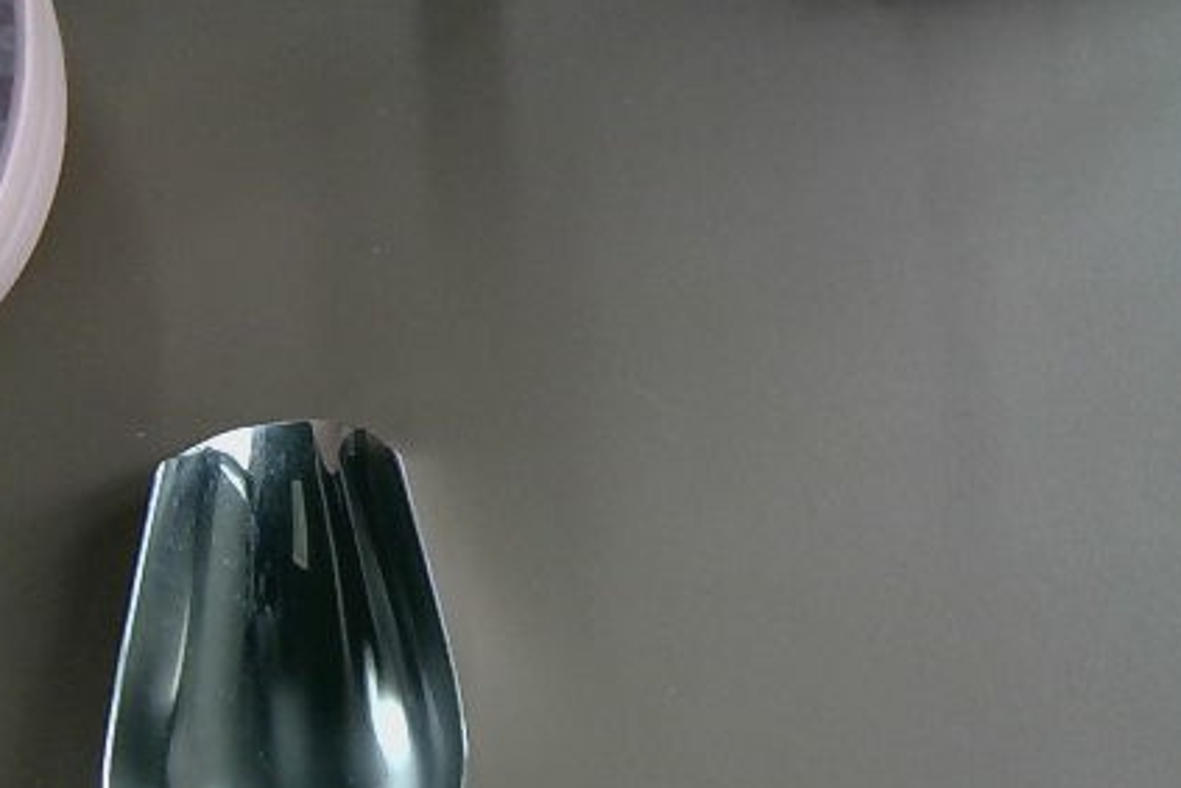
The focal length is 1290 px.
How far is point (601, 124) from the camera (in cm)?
39.8
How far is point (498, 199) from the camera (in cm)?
39.6
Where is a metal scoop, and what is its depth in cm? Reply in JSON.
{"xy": [294, 713], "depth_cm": 36.3}
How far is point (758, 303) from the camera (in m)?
0.40
